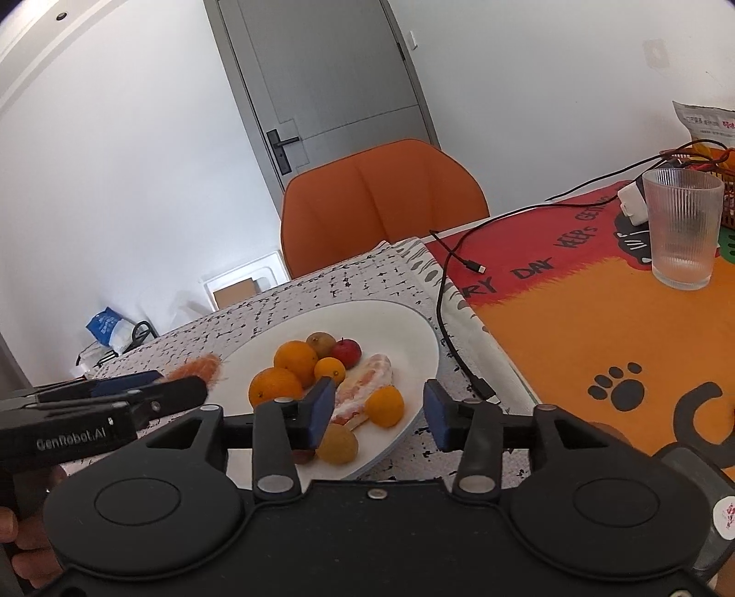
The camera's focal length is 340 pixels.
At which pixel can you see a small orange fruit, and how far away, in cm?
(x=386, y=405), 20.5 cm
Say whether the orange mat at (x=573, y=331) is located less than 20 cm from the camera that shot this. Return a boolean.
False
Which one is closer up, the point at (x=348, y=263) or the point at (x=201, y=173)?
point at (x=348, y=263)
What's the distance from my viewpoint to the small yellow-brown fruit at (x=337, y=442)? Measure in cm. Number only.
18.8
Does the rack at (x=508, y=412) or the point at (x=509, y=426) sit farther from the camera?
Rack not found
